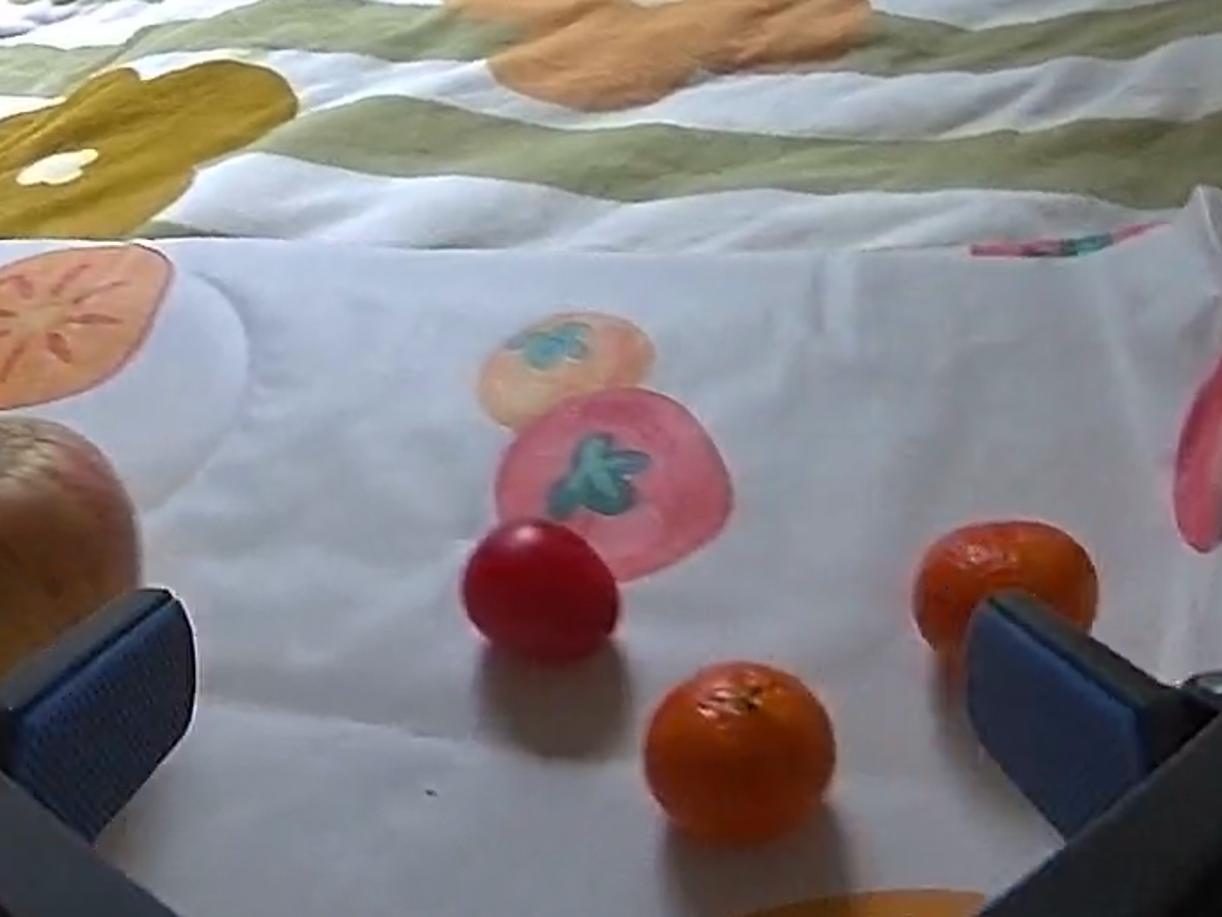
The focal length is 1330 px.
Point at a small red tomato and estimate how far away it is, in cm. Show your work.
Location: (537, 583)
Opposite edges: (462, 590), (618, 590)
Size in pixels = 618 − 462 = 156 px
True size ≈ 3.4 cm
Distance from the camera = focal length × true size ÷ size in pixels = 1330 × 3.4 ÷ 156 = 29.0 cm
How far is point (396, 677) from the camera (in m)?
0.289
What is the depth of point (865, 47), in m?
0.821
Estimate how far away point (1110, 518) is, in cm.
29.7
